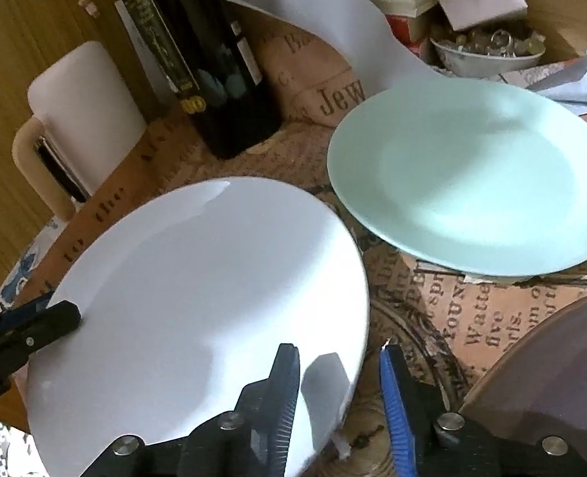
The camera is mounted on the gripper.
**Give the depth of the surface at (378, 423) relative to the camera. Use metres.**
~0.111 m.

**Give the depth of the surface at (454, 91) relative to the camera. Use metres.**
~0.234 m.

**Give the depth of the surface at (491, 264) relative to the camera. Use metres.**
~0.133 m.

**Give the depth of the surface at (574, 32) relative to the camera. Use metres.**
~0.211 m.

